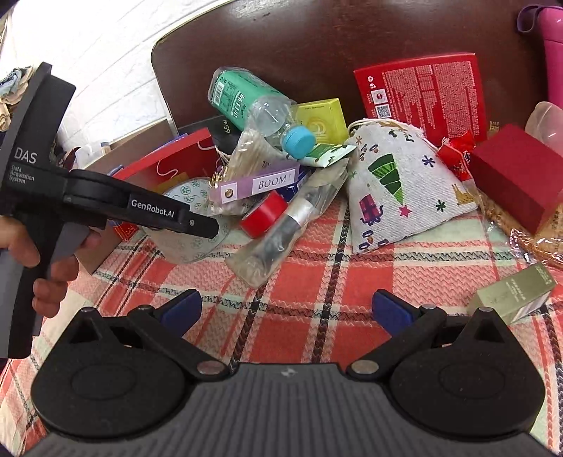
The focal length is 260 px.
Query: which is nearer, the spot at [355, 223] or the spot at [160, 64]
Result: the spot at [355, 223]
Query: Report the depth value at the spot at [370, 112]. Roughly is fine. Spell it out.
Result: twenty-six centimetres
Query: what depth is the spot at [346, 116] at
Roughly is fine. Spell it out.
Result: thirty centimetres
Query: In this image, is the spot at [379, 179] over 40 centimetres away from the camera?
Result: no
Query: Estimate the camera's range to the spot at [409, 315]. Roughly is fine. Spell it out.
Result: nine centimetres
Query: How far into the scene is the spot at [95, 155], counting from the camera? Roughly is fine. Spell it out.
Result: forty-four centimetres
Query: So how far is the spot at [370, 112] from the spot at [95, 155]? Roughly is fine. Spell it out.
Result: fifty-four centimetres
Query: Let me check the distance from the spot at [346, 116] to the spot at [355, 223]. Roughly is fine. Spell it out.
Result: seventeen centimetres
